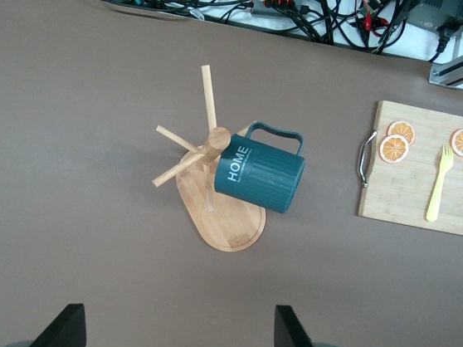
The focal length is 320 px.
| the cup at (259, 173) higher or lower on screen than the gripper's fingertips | higher |
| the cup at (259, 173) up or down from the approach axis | up |
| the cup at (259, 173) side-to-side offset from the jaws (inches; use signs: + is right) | +3 |
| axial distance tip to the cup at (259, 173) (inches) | 9 |
